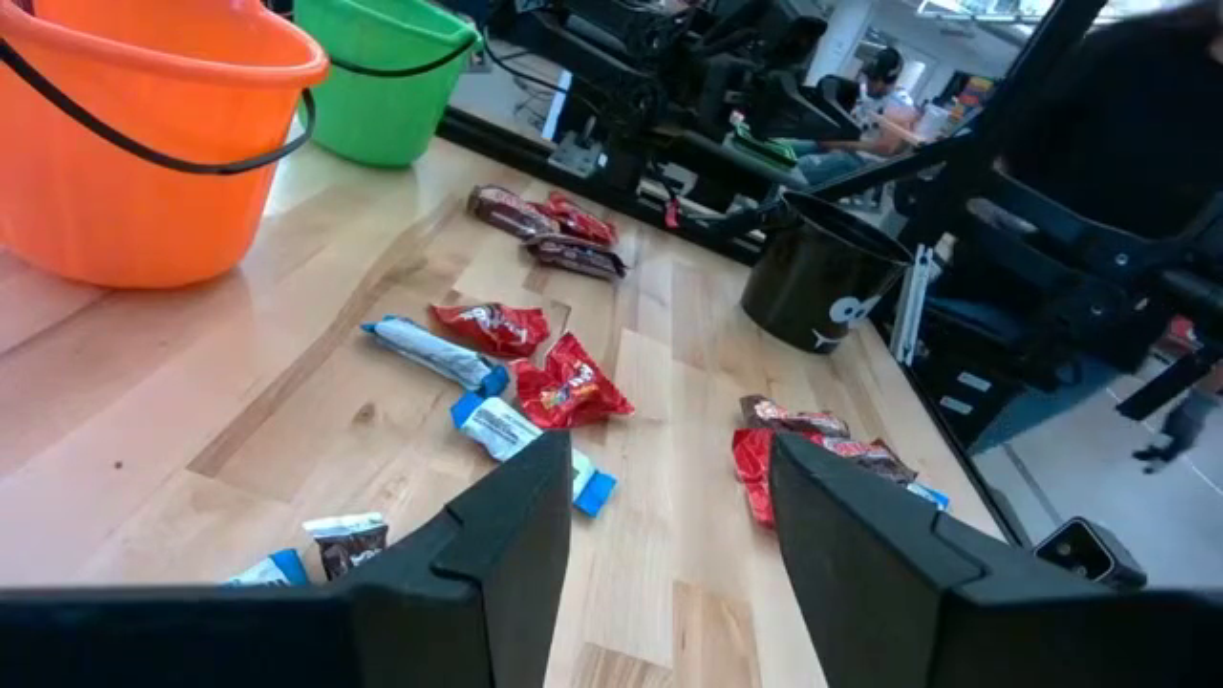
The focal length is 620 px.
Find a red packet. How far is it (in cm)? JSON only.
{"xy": [507, 331], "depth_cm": 40.2}
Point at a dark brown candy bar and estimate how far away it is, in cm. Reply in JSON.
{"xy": [566, 251], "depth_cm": 54.0}
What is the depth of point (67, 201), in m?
0.271
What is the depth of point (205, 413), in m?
0.278
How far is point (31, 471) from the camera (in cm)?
22.8
